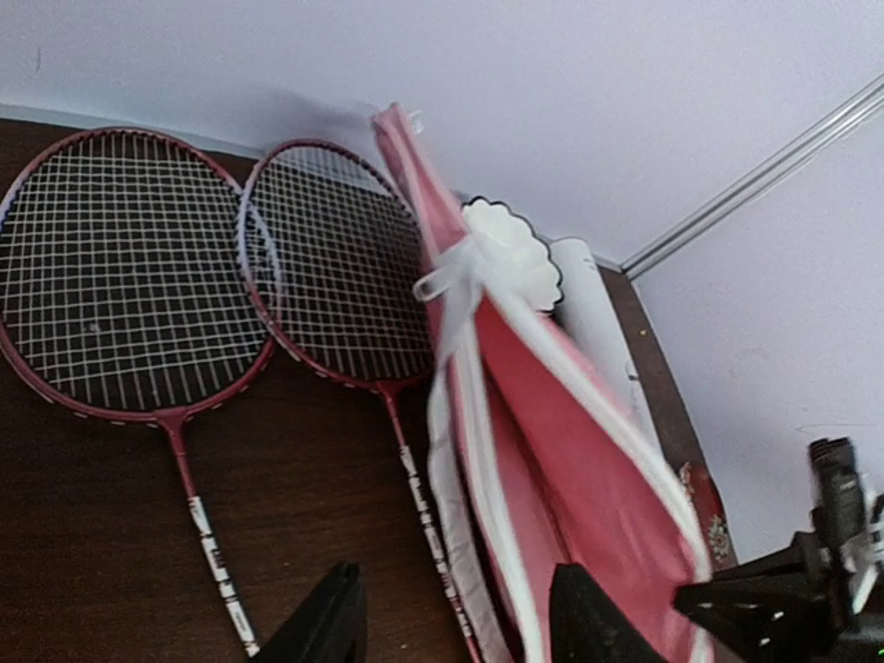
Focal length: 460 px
> The racket at pixel column 130, row 323 — left of the gripper or not?
1: Yes
2: No
1
> From the fingertips, how far forward (along the gripper axis) is the racket at pixel column 130, row 323?
1: 6.8 cm
2: 3.1 cm
3: 14.9 cm
4: 1.4 cm
3
